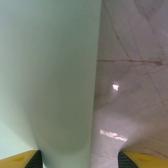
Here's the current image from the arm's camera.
Q: in the gripper's frame, how should the end effector translate to align with the sheet located at (31,71), in cm? Digits only. Count left and up as positive.
=> [+2, +5]
What's the camera depth reading for the sheet located at (31,71), in cm? Digits only.
=> 8
